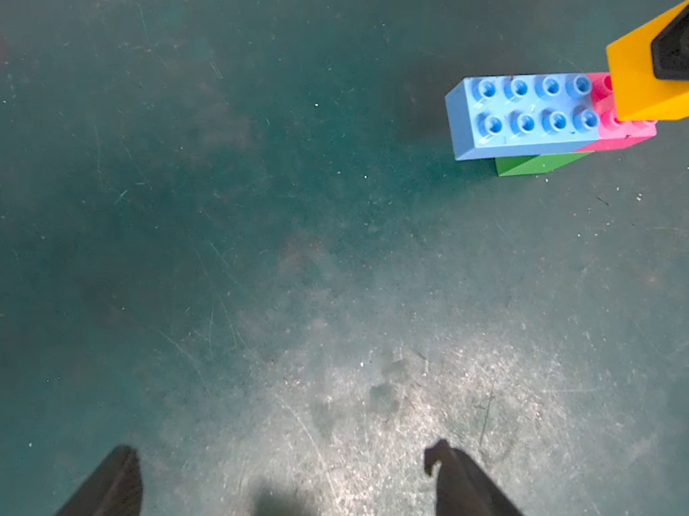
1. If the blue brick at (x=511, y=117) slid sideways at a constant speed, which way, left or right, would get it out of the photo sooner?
right
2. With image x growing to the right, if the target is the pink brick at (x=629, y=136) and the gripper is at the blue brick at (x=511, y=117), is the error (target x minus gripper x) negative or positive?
positive
